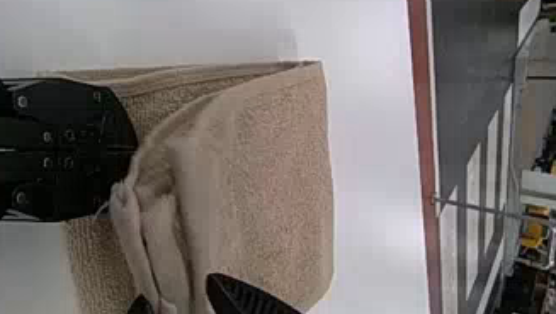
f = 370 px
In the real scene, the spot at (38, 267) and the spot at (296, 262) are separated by 169 mm, point to point.
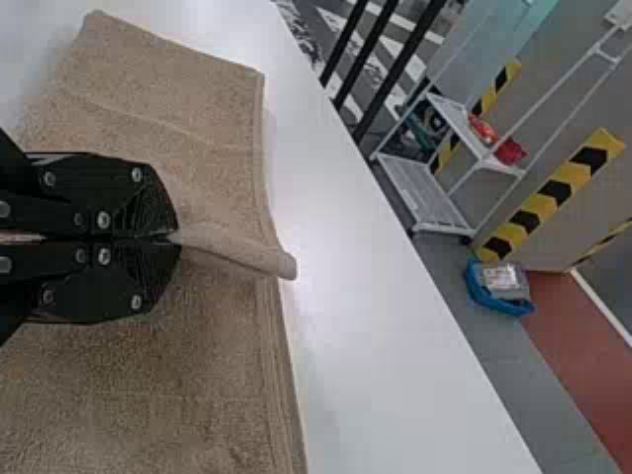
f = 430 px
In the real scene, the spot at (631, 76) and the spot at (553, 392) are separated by 1298 mm, point to point.
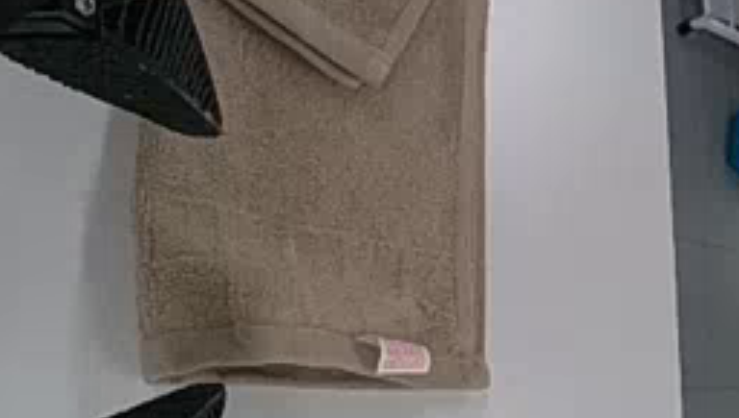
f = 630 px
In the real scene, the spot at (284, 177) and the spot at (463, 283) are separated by 104 mm, point to point.
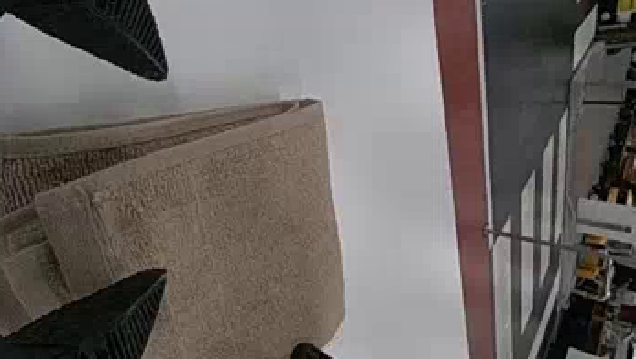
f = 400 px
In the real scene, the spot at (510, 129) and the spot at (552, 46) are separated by 1742 mm, point to point.
